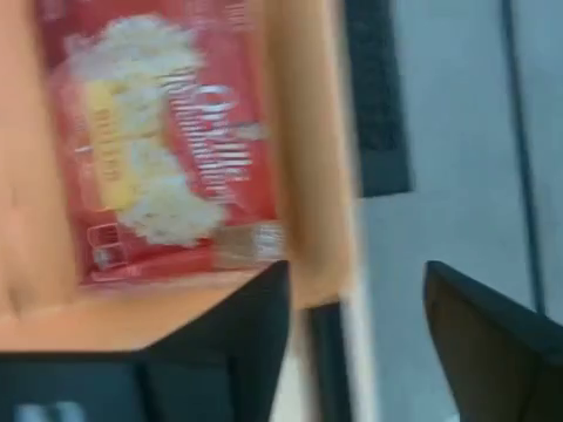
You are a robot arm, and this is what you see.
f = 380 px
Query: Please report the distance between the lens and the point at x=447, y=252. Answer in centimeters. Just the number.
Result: 117.7
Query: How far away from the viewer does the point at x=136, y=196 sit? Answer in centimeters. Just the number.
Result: 19.2
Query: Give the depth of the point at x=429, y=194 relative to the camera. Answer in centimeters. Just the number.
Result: 116.1
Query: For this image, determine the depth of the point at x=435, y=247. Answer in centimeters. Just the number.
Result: 116.0
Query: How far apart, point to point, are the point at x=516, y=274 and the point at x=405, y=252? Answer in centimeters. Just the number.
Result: 52.0
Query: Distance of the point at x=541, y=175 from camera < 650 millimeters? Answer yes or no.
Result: No
